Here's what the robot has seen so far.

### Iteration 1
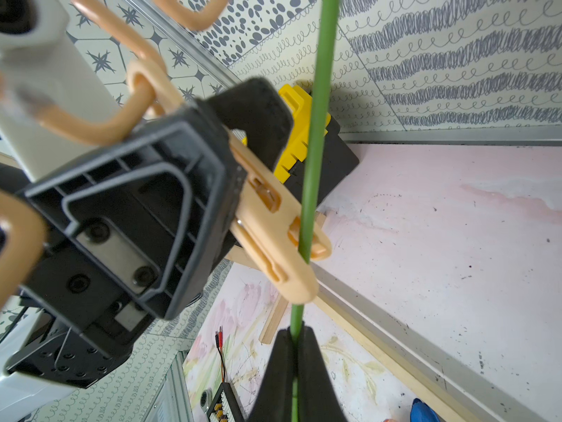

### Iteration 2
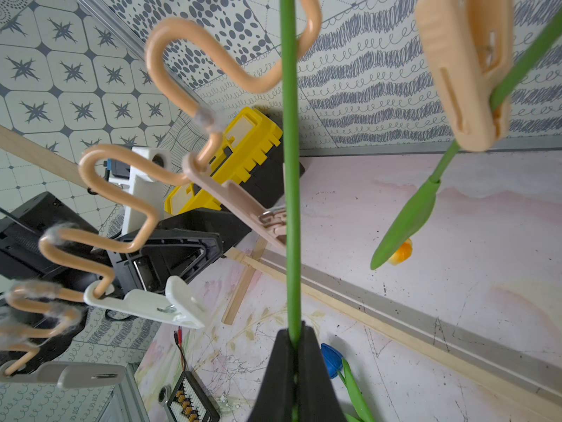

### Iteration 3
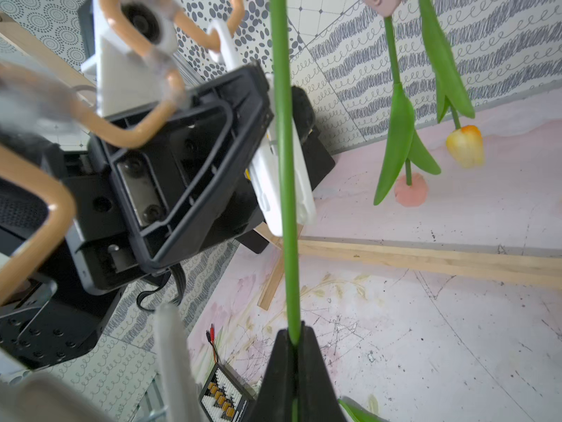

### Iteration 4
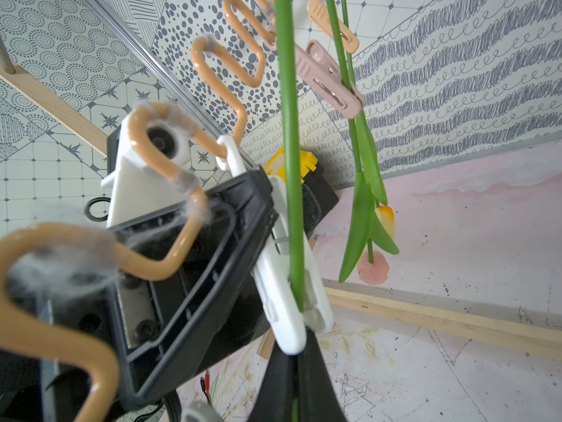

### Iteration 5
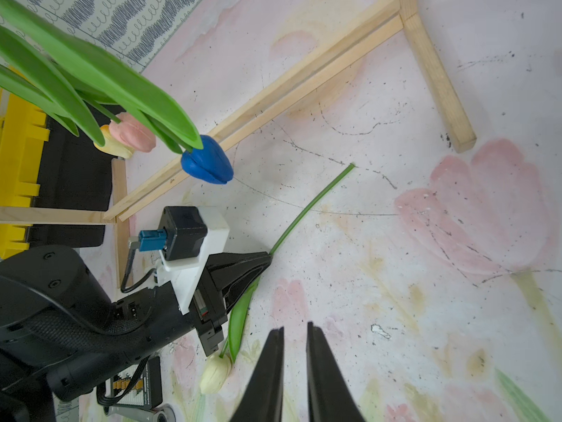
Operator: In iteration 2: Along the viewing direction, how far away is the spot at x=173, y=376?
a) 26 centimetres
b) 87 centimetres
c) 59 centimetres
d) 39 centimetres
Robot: c)
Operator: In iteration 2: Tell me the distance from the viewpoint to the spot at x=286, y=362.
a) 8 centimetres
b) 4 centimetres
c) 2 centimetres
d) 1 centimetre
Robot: a)
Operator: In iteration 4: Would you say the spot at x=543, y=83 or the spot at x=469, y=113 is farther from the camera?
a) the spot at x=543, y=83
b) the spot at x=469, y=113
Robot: b)
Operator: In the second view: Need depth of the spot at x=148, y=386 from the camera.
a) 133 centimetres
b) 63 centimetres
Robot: b)
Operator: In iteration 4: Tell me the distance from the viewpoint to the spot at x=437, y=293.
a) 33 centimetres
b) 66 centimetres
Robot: a)
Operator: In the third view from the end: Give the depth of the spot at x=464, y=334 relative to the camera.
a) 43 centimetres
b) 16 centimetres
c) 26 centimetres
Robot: c)
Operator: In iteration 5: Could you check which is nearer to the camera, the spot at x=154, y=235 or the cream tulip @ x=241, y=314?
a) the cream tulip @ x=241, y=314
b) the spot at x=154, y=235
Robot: b)
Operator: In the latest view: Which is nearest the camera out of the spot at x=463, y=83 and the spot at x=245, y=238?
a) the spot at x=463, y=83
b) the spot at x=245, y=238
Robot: a)
